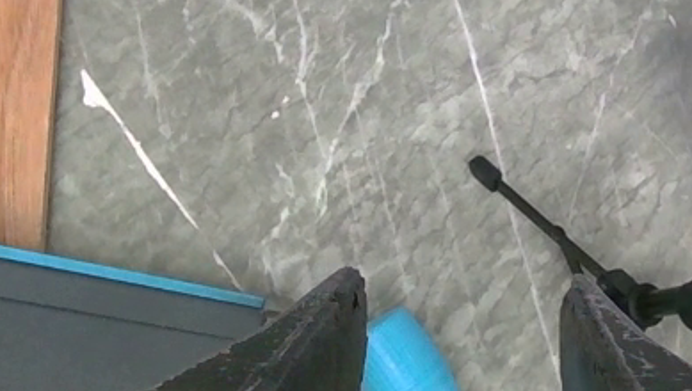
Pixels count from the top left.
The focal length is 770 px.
> Can you tell me whether point x=258, y=196 or point x=299, y=365 is closer to the camera?
Point x=299, y=365
> Work out which of point x=150, y=169 and point x=600, y=310 is closer to the camera.
Point x=600, y=310
> Work out how far point x=518, y=347 is from the camera's viewpoint. Answer in millimetres. No need to be exact.
About 437 mm
> Estimate depth: point x=651, y=349. Answer in millimetres. No need to be exact.
About 96 mm
> Is point x=413, y=322 out past 240 mm from the camera?
Yes
